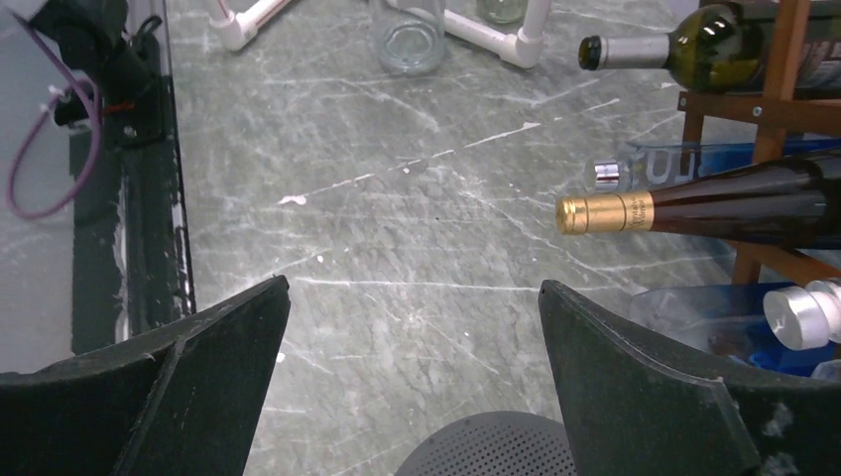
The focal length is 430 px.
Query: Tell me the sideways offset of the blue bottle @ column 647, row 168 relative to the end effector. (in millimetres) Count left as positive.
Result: -205
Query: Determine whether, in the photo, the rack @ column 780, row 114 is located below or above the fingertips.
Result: Above.
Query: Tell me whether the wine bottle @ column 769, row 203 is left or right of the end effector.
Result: right
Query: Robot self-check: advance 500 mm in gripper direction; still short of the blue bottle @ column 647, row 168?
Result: No.
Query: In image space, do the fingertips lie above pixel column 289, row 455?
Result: Yes.
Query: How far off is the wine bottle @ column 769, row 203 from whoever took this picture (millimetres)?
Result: 289
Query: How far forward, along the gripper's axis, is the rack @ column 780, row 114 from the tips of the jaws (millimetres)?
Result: 190
